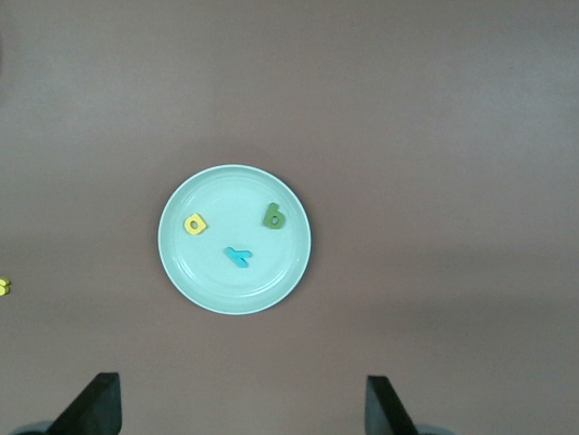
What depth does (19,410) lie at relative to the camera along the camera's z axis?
60.0cm

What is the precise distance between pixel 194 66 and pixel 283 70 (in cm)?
11.2

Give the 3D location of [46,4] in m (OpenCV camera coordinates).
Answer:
(-0.304, -0.267, 0.517)

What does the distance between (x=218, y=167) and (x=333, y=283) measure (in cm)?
21.8

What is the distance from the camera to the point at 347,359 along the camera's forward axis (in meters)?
0.587

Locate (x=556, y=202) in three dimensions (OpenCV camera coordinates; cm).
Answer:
(35.0, -1.9, 55.5)

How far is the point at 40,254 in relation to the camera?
565mm

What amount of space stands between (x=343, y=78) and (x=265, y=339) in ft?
1.196

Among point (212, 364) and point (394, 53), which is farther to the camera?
point (212, 364)

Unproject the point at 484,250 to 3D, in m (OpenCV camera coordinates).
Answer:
(0.261, 0.045, 0.565)

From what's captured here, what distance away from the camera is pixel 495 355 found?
586 millimetres

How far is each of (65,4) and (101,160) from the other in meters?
0.195

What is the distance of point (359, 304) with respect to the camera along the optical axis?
0.575m

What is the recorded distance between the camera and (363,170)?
54.8 cm

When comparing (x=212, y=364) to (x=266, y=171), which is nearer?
(x=266, y=171)

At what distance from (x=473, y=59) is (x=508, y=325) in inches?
14.02

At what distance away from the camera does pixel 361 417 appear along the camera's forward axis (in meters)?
0.600

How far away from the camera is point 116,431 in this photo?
0.462 feet

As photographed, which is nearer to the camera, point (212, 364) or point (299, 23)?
point (299, 23)

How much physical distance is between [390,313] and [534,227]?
0.722ft

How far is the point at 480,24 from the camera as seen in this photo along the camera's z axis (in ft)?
1.719
